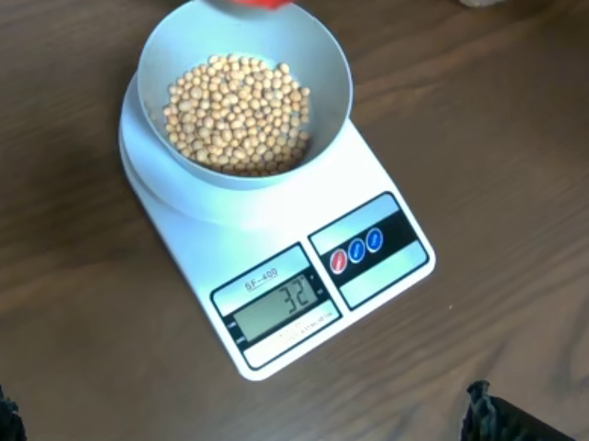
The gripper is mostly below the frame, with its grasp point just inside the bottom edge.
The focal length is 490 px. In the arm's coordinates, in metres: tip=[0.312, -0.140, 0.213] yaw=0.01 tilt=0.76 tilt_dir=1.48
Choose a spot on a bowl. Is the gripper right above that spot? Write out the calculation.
Bowl: pixel (212, 28)
Spot straight below the gripper: (209, 408)
Offset right in the picture ≈ -0.007 m
Offset up in the picture ≈ 0.222 m
Picture right, in the arm's axes = (cos(yaw), sin(yaw)) = (cos(0.01), sin(0.01)) = (1.000, 0.010)
Picture up, in the arm's axes = (-sin(yaw), cos(yaw)) = (-0.010, 1.000)
Move = offset right × picture right + offset up × picture up = -0.007 × (1.000, 0.010) + 0.222 × (-0.010, 1.000) = (-0.009, 0.222) m
New position = tip + move = (0.312, -0.140) + (-0.009, 0.222) = (0.303, 0.082) m
Distance to move = √((-0.009)² + 0.222²) = 0.222 m
Lined up (within 0.02 m)? 0.222 ≥ 0.02, so no
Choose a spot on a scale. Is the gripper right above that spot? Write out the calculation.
Scale: pixel (299, 250)
Spot straight below the gripper: (209, 408)
Offset right in the picture ≈ 0.054 m
Offset up in the picture ≈ 0.096 m
Picture right, in the arm's axes = (cos(yaw), sin(yaw)) = (cos(0.01), sin(0.01)) = (1.000, 0.010)
Picture up, in the arm's axes = (-sin(yaw), cos(yaw)) = (-0.010, 1.000)
Move = offset right × picture right + offset up × picture up = 0.054 × (1.000, 0.010) + 0.096 × (-0.010, 1.000) = (0.053, 0.097) m
New position = tip + move = (0.312, -0.140) + (0.053, 0.097) = (0.365, -0.043) m
Distance to move = √(0.053² + 0.097²) = 0.111 m
Lined up (within 0.02 m)? 0.111 ≥ 0.02, so no
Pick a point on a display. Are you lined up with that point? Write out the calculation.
Display: pixel (292, 296)
Spot straight below the gripper: (209, 408)
Offset right in the picture ≈ 0.050 m
Offset up in the picture ≈ 0.068 m
Picture right, in the arm's axes = (cos(yaw), sin(yaw)) = (cos(0.01), sin(0.01)) = (1.000, 0.010)
Picture up, in the arm's axes = (-sin(yaw), cos(yaw)) = (-0.010, 1.000)
Move = offset right × picture right + offset up × picture up = 0.050 × (1.000, 0.010) + 0.068 × (-0.010, 1.000) = (0.049, 0.069) m
New position = tip + move = (0.312, -0.140) + (0.049, 0.069) = (0.361, -0.071) m
Distance to move = √(0.049² + 0.069²) = 0.085 m
Lined up (within 0.02 m)? 0.085 ≥ 0.02, so no
